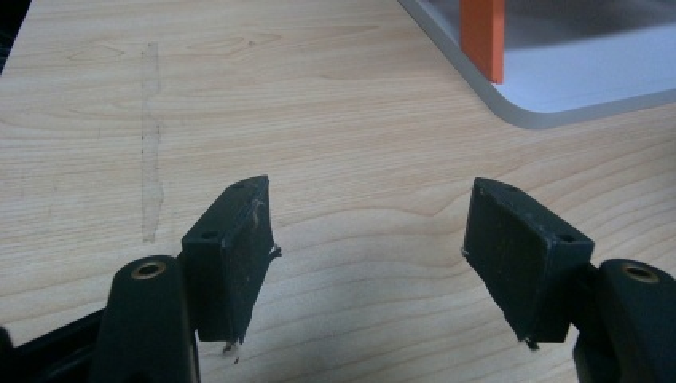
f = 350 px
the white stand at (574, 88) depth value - 0.21 m
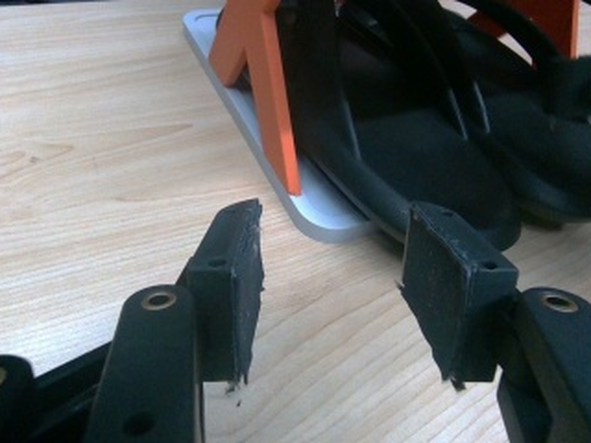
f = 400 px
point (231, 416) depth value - 0.16 m
